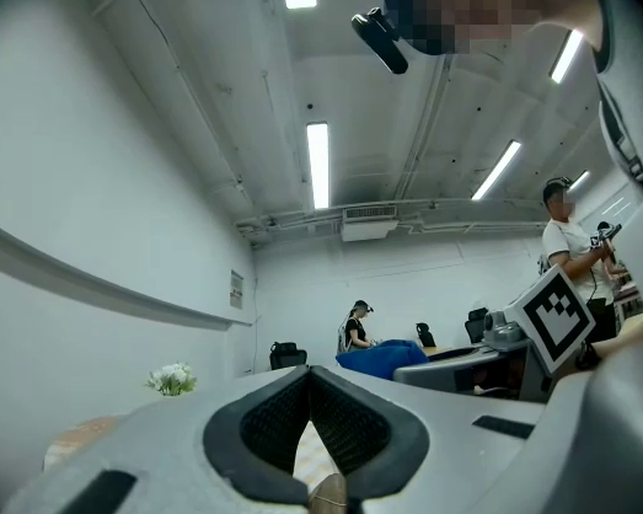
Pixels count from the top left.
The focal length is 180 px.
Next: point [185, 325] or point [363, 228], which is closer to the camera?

point [185, 325]

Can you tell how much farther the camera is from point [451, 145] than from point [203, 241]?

2.2 ft

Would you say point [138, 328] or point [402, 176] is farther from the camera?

point [402, 176]

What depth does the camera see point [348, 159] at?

8.5 ft

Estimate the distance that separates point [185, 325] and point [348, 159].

9.8 ft

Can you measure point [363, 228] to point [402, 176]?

3.7 ft

